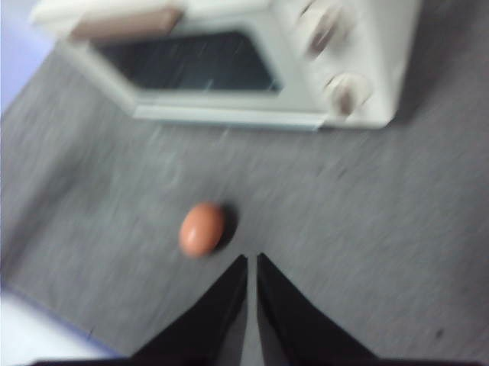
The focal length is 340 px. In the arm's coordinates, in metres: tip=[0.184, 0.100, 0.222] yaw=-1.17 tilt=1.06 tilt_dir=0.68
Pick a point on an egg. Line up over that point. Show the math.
Egg: at (202, 225)
Spot straight below the gripper: (362, 356)
Gap right in the image ≈ -0.130 m
Gap up in the image ≈ 0.121 m
Image right, in the arm's axes = (cos(yaw), sin(yaw)) = (cos(-1.17), sin(-1.17)) = (0.390, -0.921)
Image up, in the arm's axes = (-sin(yaw), cos(yaw)) = (0.921, 0.390)
Move = gap right × image right + gap up × image up = -0.130 × (0.390, -0.921) + 0.121 × (0.921, 0.390) = (0.061, 0.167) m
Goal = tip + move = (0.184, 0.100) + (0.061, 0.167) = (0.245, 0.267) m
Distance to move = √(0.061² + 0.167²) = 0.178 m
Already lined up (within 0.02 m)? 0.178 ≥ 0.02, so no
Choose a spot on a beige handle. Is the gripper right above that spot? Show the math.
Beige handle: at (160, 22)
Spot straight below the gripper: (362, 356)
Gap right in the image ≈ -0.082 m
Gap up in the image ≈ 0.217 m
Image right, in the arm's axes = (cos(yaw), sin(yaw)) = (cos(-1.17), sin(-1.17)) = (0.390, -0.921)
Image up, in the arm's axes = (-sin(yaw), cos(yaw)) = (0.921, 0.390)
Move = gap right × image right + gap up × image up = -0.082 × (0.390, -0.921) + 0.217 × (0.921, 0.390) = (0.168, 0.160) m
Goal = tip + move = (0.184, 0.100) + (0.168, 0.160) = (0.352, 0.260) m
Distance to move = √(0.168² + 0.160²) = 0.232 m
Lined up (within 0.02 m)? 0.232 ≥ 0.02, so no
